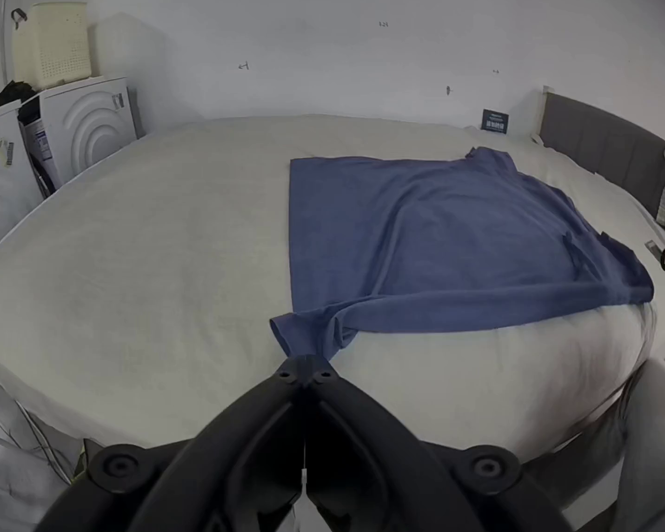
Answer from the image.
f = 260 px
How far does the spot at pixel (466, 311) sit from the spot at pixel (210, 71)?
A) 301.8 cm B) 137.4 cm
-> B
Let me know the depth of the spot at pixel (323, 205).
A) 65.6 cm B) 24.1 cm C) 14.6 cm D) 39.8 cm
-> D
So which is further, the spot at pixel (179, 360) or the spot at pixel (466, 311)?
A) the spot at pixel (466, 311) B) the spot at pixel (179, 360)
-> A
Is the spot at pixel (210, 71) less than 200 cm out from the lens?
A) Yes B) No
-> A
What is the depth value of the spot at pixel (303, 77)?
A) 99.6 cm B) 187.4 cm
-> A
